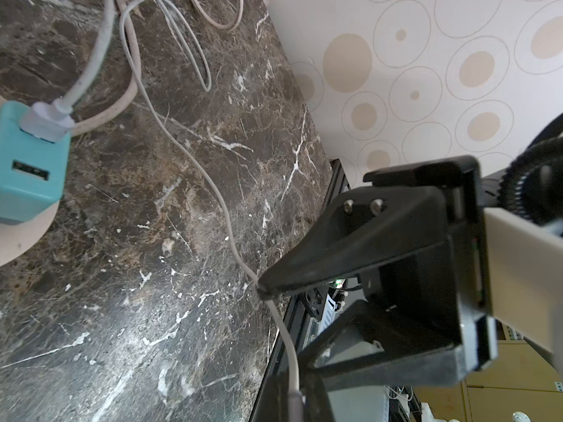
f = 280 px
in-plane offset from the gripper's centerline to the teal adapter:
4.6 in left and 2.2 in up
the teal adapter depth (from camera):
4.5 in
